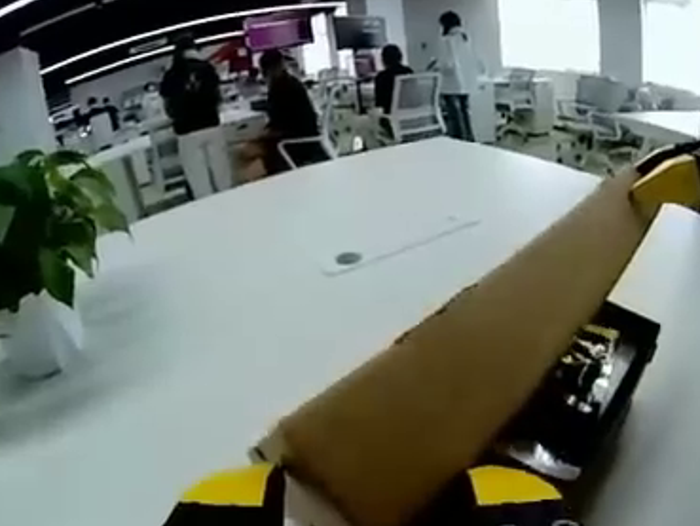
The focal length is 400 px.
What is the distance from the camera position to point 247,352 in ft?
1.458

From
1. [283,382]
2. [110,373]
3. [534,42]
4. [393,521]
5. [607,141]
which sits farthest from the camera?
[534,42]

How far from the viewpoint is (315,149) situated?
2.696 meters

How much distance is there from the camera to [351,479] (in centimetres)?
8.6

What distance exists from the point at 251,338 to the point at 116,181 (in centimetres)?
280.4

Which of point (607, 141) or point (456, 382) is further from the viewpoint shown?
point (607, 141)

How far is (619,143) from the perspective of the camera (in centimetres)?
326.0

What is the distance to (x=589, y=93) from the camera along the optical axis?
3.721 meters

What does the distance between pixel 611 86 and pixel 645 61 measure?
890 millimetres

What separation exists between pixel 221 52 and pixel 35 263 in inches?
253.22

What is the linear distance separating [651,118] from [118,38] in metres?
6.460

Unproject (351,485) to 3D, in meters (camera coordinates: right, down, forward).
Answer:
(0.000, 0.053, 0.085)

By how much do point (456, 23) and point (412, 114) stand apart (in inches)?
42.39

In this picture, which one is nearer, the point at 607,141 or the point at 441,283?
the point at 441,283

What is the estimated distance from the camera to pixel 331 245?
654mm

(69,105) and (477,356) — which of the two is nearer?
(477,356)

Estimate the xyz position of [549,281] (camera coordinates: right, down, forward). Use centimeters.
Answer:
(7.1, 0.6, 13.1)

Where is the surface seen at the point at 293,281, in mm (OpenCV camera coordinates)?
(-81, 26, 569)

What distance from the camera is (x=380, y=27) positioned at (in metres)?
3.660

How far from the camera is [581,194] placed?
0.749 m

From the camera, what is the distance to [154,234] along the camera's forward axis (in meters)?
0.848

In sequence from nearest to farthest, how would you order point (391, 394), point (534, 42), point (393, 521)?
point (393, 521)
point (391, 394)
point (534, 42)

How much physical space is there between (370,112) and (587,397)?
11.235 ft
